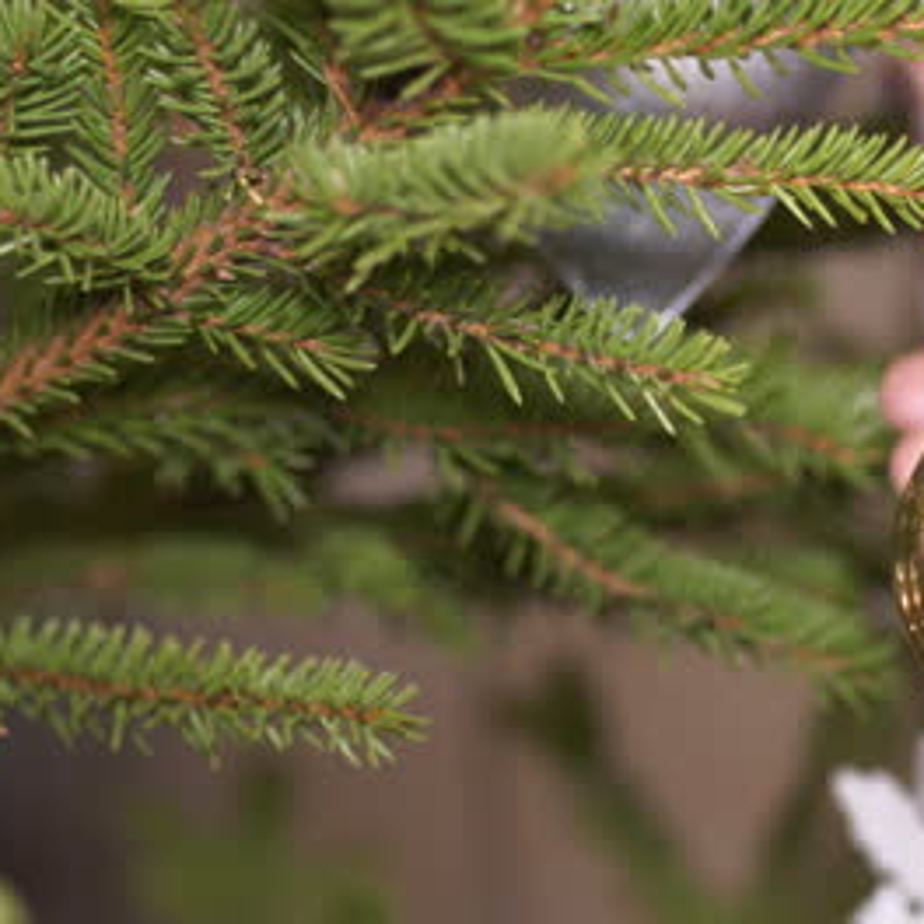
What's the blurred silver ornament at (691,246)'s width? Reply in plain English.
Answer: The breadth of the blurred silver ornament at (691,246) is about 5.2 centimeters.
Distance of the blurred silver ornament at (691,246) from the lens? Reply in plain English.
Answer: The blurred silver ornament at (691,246) lies at roughly 40.8 centimeters from the camera.
